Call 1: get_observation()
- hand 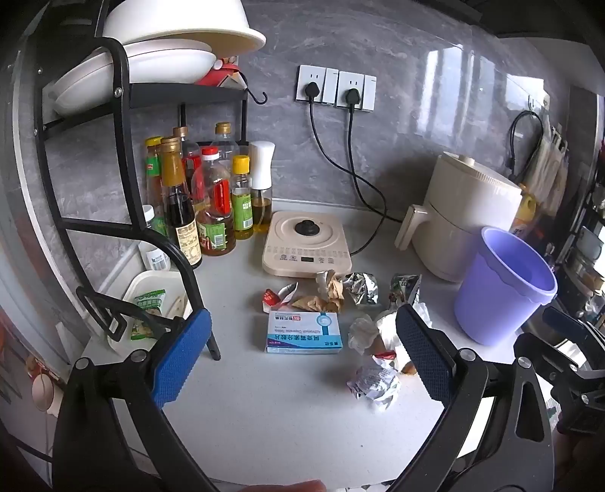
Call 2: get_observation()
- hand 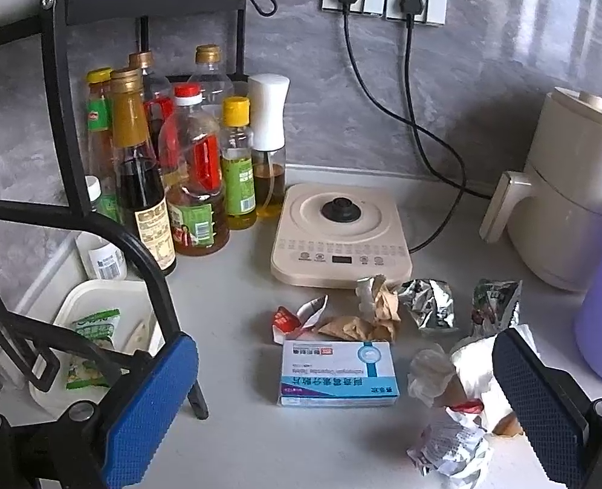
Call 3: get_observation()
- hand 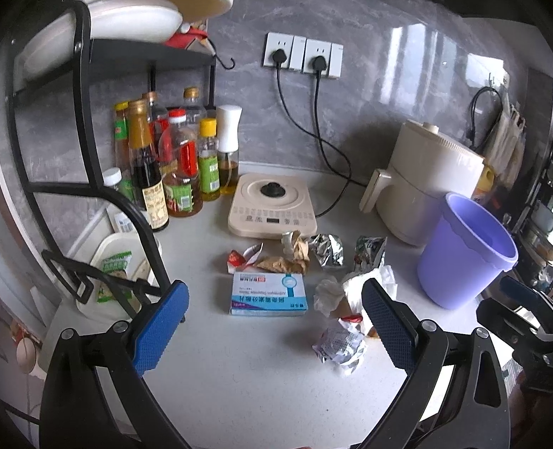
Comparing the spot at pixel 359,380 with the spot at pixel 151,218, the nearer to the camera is the spot at pixel 359,380.
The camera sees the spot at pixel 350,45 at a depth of 35.5 cm.
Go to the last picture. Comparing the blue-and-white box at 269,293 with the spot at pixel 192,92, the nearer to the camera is the blue-and-white box at 269,293.
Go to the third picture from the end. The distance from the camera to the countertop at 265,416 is 22.0 cm.
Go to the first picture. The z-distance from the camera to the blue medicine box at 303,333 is 30.8 cm.
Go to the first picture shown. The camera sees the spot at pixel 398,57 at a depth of 37.2 cm.
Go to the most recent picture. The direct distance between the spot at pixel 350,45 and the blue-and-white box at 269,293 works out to 54.4 cm.
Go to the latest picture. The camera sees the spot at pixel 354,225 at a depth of 47.5 cm.
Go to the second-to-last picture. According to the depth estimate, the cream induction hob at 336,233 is 48.8 cm from the camera.
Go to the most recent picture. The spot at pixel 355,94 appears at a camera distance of 43.5 cm.
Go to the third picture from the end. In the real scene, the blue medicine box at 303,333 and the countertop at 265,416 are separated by 12.9 cm, point to point.
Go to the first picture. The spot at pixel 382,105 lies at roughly 44.6 cm from the camera.
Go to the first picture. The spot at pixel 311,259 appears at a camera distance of 43.7 cm.
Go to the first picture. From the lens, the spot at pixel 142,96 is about 12.1 cm away.
